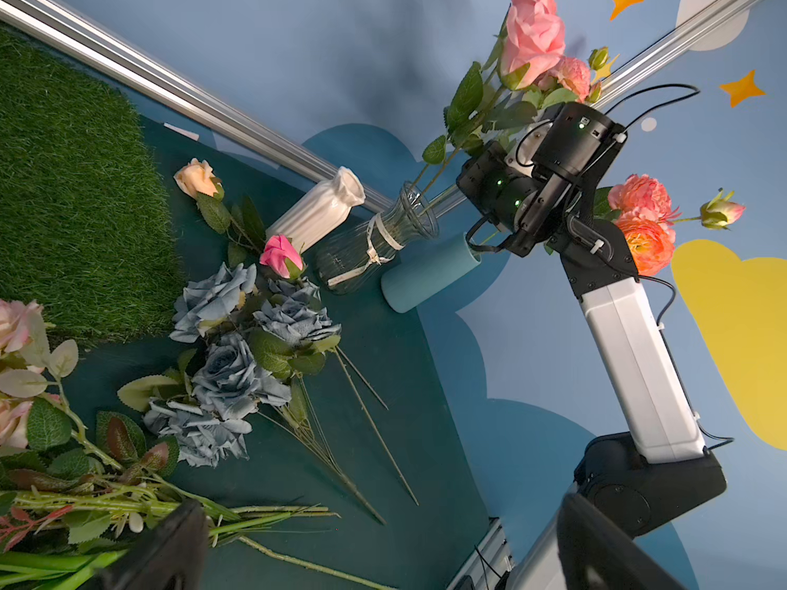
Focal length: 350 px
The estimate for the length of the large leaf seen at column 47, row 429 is 34 mm.
